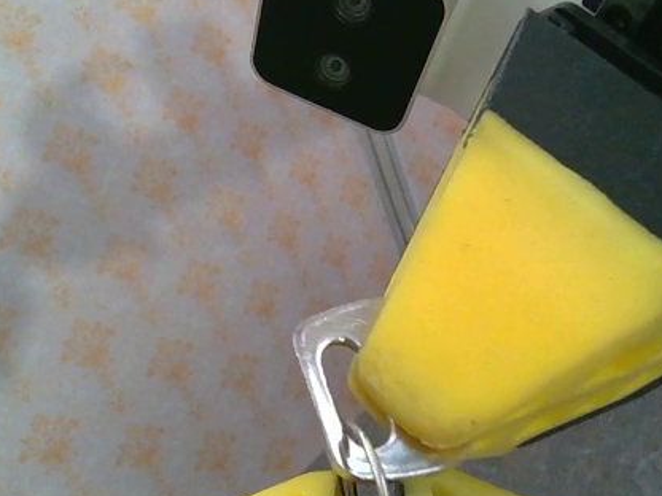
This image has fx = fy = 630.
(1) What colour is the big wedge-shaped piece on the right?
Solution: It is mostly yellow, with a dark grey or black upper part.
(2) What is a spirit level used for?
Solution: It is used to check whether a surface is level or upright.
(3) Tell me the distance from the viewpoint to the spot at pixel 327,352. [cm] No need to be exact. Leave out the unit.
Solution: 8
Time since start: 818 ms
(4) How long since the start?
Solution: 818 ms
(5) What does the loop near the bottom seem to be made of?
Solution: It seems to be made of metal.
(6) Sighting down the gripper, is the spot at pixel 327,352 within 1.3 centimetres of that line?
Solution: no
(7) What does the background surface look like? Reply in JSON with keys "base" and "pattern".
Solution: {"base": "pale", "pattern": "orange flowers"}
